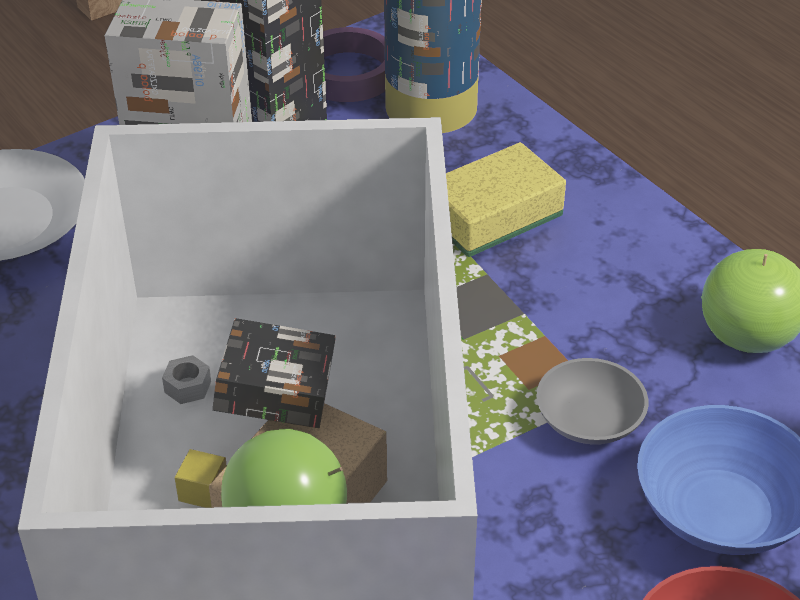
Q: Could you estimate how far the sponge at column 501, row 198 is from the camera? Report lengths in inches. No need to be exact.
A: about 49 in
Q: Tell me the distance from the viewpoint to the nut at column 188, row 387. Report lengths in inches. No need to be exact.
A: about 44 in
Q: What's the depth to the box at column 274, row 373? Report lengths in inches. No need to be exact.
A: about 40 in
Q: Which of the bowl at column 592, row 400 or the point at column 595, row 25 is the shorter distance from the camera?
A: the bowl at column 592, row 400
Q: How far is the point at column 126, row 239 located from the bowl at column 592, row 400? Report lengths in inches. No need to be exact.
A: about 15 in
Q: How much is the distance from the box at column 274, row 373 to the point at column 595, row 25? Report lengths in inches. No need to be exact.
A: about 69 in
